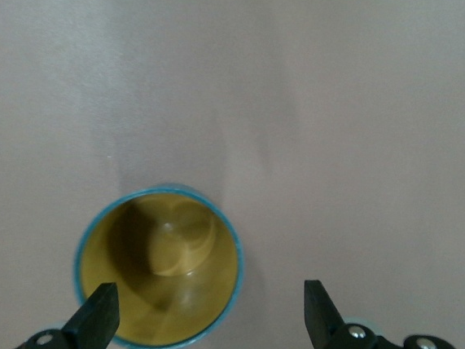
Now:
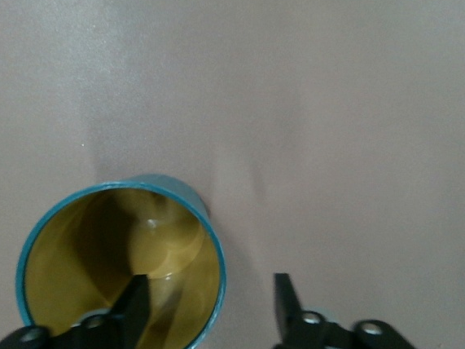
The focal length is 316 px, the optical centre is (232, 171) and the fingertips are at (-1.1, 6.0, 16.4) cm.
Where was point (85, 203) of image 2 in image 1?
[115, 212]
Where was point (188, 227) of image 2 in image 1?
[202, 228]
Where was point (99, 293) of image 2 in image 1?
[130, 290]
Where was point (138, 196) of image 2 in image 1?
[158, 201]
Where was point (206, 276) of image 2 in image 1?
[220, 270]
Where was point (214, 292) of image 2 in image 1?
[230, 285]
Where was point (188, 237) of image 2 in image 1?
[202, 238]
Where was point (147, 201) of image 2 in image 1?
[166, 205]
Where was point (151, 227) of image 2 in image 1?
[168, 229]
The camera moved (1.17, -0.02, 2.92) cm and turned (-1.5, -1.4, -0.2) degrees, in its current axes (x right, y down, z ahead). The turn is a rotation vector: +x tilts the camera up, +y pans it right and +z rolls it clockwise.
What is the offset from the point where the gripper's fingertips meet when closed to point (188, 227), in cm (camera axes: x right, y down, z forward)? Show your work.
In image 1: (202, 228)
Lens distortion: small
With the camera's turn undone = (202, 228) rotated by (1.5, 1.4, 0.2) degrees = (210, 219)
Parallax in x = 210 - 188 = 22 px
Pixels from centre = 210 - 232 = -22 px
Depth = (focal length * move right - pixels from centre * move ahead) / parallax = (316 * 1.17 - (-22) * 2.92) / 22 = (369.72 - (-64.24)) / 22 = 433.96 / 22 = 19.7 cm
Right of the camera = (x - centre x) * depth / focal length = (188 - 232) * 19.7 / 316 = -2.7 cm
Down from the camera = (y - centre y) * depth / focal length = (227 - 171) * 19.7 / 316 = 3.5 cm
From the fingertips = (right, down, depth) - fingertips = (-2.7, 3.5, 19.7) - (-1.1, 6.0, 16.4) = (-1.6, -2.5, 3.3) cm
Between the fingers? no
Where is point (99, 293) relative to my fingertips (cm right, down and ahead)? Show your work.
In image 1: (130, 290)
Lens distortion: small
With the camera's turn undone = (130, 290) rotated by (1.5, 1.4, 0.2) degrees = (139, 279)
Parallax in x = 139 - 99 = 40 px
Pixels from centre = 139 - 232 = -93 px
Depth = (focal length * move right - pixels from centre * move ahead) / parallax = (316 * 1.17 - (-93) * 2.92) / 40 = (369.72 - (-271.56)) / 40 = 641.28 / 40 = 16.0 cm
Right of the camera = (x - centre x) * depth / focal length = (99 - 232) * 16.0 / 316 = -6.7 cm
Down from the camera = (y - centre y) * depth / focal length = (293 - 171) * 16.0 / 316 = 6.2 cm
From the fingertips = (right, down, depth) - fingertips = (-6.7, 6.2, 16.0) - (-1.1, 6.0, 16.4) = (-5.6, 0.2, -0.4) cm
Between the fingers? no
